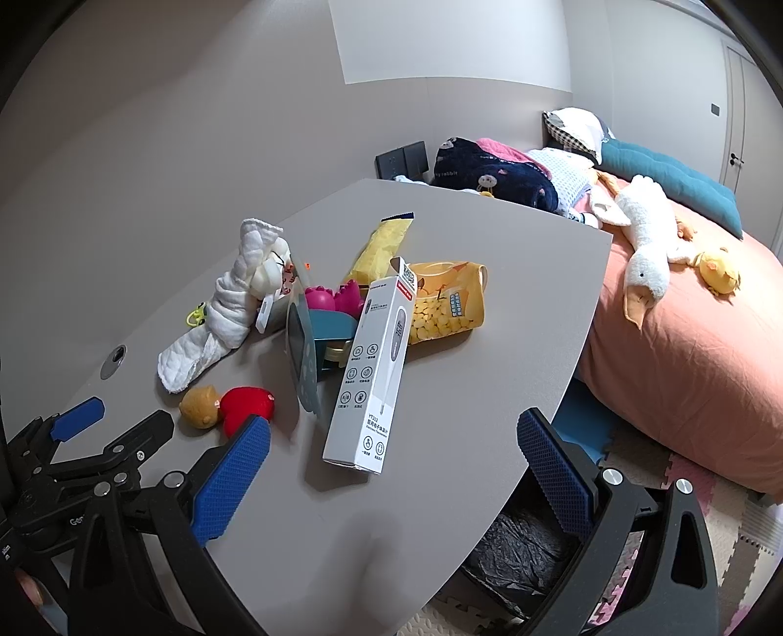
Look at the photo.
Estimate where the pink toy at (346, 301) is relative to the camera in 3D, returning x, y, z in millimeters with axes x forward, y right, z down.
Answer: (256, -41, -24)
